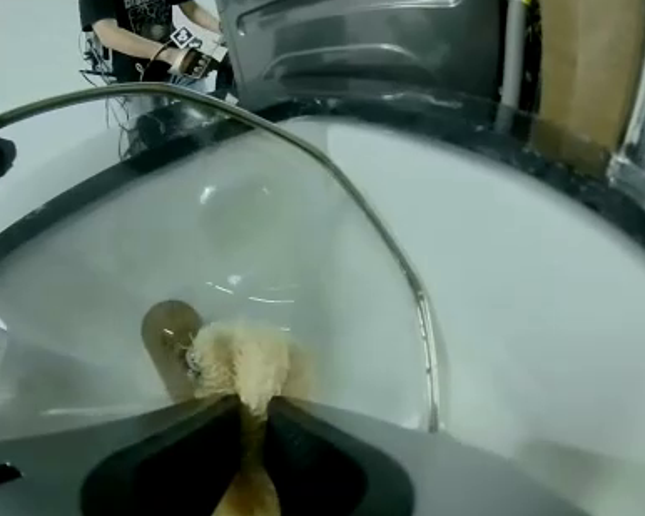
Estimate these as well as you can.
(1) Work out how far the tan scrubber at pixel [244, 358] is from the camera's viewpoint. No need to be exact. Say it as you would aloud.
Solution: Ten centimetres
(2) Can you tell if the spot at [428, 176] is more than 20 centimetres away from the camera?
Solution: No
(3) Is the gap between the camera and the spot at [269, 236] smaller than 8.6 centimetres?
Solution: No
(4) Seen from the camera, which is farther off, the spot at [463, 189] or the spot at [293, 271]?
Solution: The spot at [293, 271]
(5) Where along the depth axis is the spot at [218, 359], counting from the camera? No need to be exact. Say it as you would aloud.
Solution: Ten centimetres
